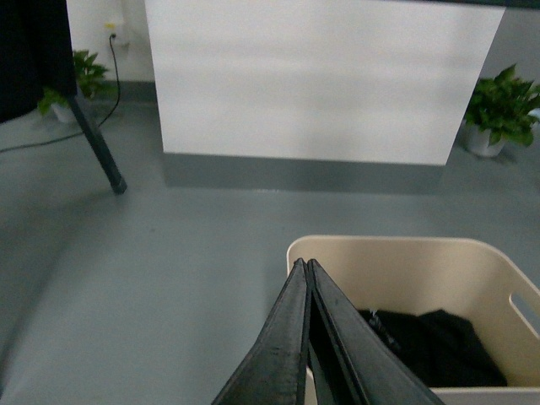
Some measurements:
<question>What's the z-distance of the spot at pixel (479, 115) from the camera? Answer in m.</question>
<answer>1.382 m</answer>
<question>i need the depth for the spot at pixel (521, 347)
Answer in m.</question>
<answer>0.496 m</answer>
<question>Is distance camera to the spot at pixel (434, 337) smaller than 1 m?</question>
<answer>Yep</answer>
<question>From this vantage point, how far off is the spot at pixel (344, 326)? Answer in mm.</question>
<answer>71 mm</answer>
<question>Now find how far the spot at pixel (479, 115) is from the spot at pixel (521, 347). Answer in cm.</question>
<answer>117.5 cm</answer>
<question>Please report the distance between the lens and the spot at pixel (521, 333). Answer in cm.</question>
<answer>49.8 cm</answer>
